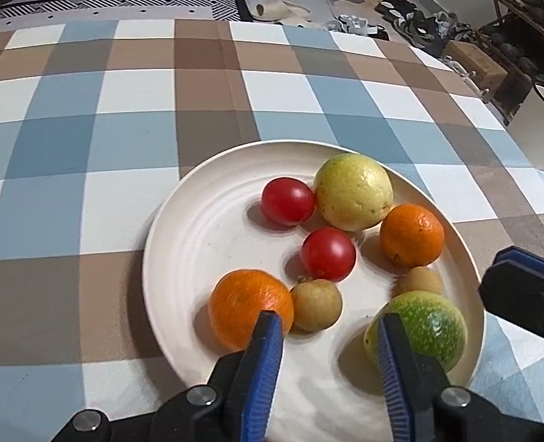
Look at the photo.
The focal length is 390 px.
[request] i need the depth for pixel (149,53)
[reply] The camera is 0.339 m from pixel (149,53).
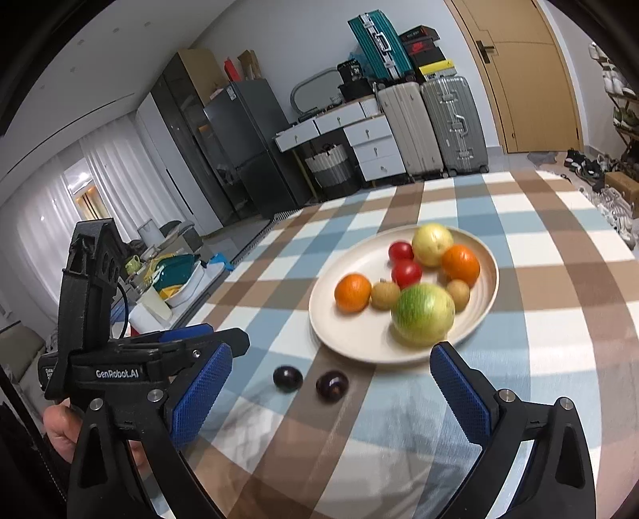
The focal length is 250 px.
[request] i need the depth for pixel (230,381)
[reply] The camera is 0.248 m from pixel (230,381).
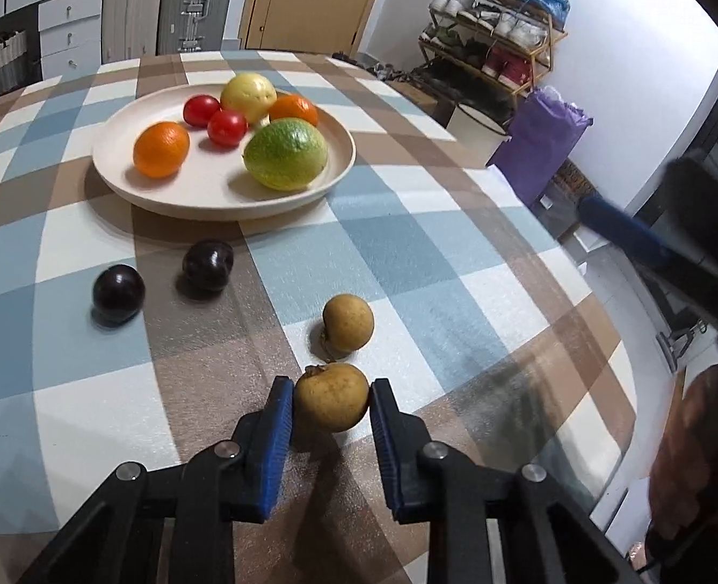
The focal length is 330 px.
[request] i need the depth for pixel (360,487)
[reply] The camera is 0.123 m from pixel (360,487).
